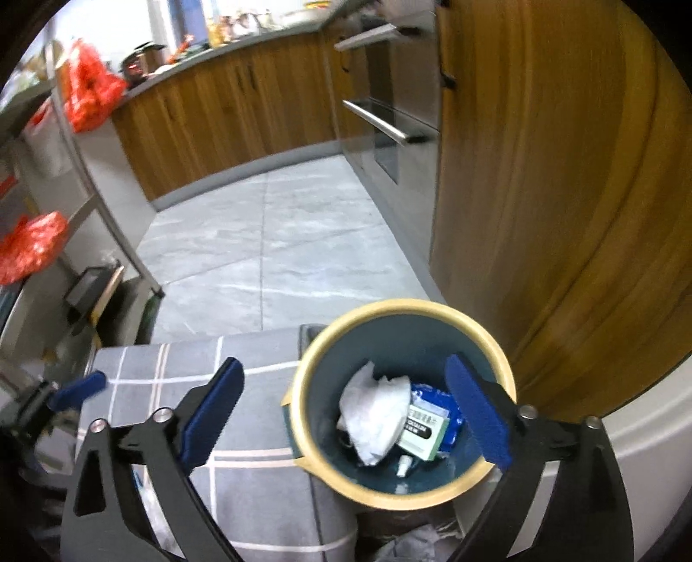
Question: Roughly how far is the box at (422, 430) from the bin at (402, 497) in the actual scene (cm)? No need to be exact.
Answer: 16 cm

Question: Roughly how far is the point at (283, 171) from the point at (293, 75) in the actual scene (cm)? No need to be exact.
Answer: 55 cm

Question: Roughly how far is the point at (284, 333) from the point at (296, 189) in the actual scene (cm)? No need to be exact.
Answer: 97 cm

Question: Roughly how far is the point at (223, 164) from the point at (410, 164) in the actual scene (cm)? No need to be exact.
Answer: 117 cm

Question: Which is the far one, the box at (422, 430) or the bin at (402, 497)?
Answer: The box

Question: Check which of the point at (410, 164) and the point at (293, 75) is farther from the camera.
Answer: The point at (293, 75)

